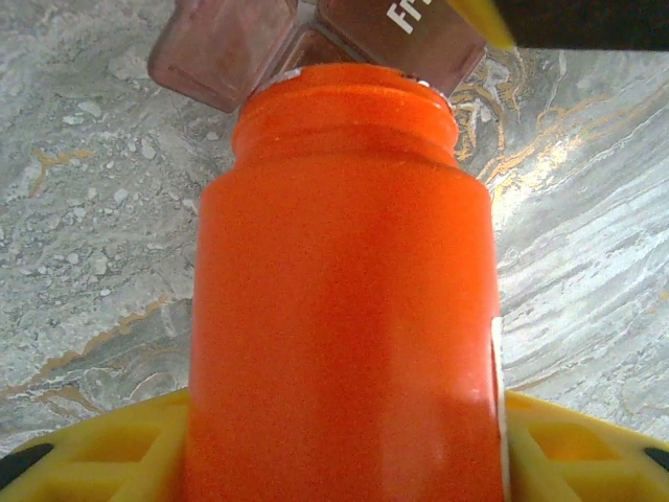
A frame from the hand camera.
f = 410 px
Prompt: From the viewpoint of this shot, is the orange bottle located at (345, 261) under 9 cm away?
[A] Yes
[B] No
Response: [A] Yes

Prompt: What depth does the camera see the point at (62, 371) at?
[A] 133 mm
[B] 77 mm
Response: [A] 133 mm

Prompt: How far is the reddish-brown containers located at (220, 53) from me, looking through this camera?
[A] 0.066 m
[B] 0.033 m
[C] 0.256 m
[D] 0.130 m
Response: [A] 0.066 m

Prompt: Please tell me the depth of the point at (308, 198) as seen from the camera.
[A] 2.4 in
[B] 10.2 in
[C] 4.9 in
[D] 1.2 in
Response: [A] 2.4 in

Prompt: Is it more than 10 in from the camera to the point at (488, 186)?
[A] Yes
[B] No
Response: [B] No

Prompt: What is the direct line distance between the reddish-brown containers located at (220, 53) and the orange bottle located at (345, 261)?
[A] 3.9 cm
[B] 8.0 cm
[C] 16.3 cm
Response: [A] 3.9 cm

